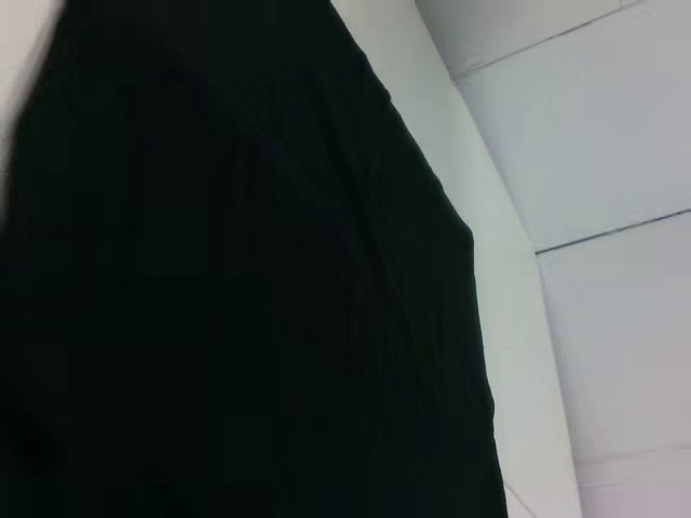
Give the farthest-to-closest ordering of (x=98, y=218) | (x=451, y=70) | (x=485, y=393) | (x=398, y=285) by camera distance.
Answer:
(x=451, y=70)
(x=485, y=393)
(x=398, y=285)
(x=98, y=218)

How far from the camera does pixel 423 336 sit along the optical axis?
51.1 cm

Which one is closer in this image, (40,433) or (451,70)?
(40,433)

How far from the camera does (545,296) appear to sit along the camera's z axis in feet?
3.68

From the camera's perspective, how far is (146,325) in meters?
0.24

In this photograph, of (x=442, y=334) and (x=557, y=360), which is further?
(x=557, y=360)

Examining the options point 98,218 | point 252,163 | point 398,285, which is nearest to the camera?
point 98,218

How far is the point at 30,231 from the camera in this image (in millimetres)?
211

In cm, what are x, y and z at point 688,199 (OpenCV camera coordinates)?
(55.2, -10.1, 104.7)

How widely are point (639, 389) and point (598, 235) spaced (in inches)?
10.85

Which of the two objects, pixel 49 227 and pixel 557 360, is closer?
pixel 49 227

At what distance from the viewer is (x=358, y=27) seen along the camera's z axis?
609 mm

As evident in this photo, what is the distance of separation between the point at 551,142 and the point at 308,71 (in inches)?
26.05

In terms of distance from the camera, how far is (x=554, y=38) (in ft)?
2.97

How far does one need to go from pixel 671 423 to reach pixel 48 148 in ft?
3.08

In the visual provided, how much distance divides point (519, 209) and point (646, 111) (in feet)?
0.80

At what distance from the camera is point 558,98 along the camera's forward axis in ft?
3.16

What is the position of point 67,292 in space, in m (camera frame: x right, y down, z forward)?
(-0.087, 0.010, 0.214)

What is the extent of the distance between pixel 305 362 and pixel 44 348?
6.31 inches

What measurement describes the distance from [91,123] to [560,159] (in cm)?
90.2

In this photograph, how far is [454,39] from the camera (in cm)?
92.3

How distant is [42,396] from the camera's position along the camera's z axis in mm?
195

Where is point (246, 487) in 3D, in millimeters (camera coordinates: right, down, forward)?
(-37, 91, 269)
